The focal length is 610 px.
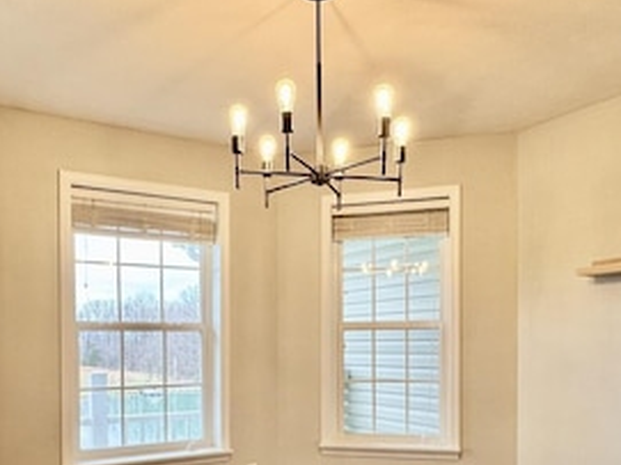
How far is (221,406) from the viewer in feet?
12.2

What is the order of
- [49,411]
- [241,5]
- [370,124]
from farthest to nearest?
[370,124]
[49,411]
[241,5]

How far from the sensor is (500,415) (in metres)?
3.73

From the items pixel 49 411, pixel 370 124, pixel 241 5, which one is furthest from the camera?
pixel 370 124

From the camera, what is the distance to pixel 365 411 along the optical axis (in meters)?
3.92

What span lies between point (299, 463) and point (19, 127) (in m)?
2.59

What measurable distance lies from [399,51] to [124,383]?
229 cm

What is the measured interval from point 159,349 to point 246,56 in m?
1.76

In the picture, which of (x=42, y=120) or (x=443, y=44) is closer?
(x=443, y=44)

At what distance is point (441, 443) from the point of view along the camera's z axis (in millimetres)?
3748

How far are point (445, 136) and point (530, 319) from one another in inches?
48.8

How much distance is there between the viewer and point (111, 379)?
11.3 ft

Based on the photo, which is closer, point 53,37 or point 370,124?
point 53,37

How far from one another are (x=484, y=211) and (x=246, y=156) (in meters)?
1.53

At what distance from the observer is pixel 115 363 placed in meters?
3.47

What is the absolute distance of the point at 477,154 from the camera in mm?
4025

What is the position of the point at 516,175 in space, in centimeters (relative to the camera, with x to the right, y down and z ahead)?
(125, -30, 399)

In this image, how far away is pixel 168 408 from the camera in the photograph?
11.8ft

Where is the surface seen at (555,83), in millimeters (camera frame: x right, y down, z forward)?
(1204, -688, 3343)

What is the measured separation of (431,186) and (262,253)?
114 centimetres

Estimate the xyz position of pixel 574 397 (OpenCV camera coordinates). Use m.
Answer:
(1.49, 0.96, 3.46)

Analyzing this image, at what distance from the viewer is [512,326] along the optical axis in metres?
3.83

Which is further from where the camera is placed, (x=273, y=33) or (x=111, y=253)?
(x=111, y=253)
